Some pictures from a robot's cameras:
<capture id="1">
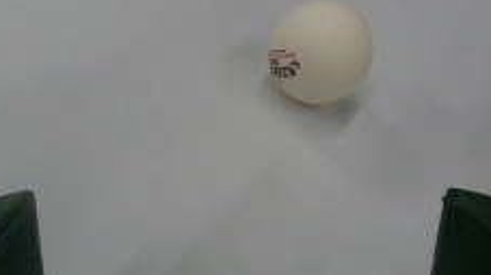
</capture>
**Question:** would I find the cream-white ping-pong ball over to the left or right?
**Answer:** right

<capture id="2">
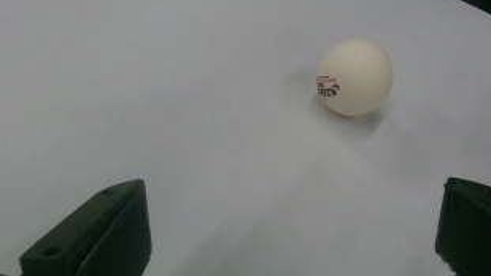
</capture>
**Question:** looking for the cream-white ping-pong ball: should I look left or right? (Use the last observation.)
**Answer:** right

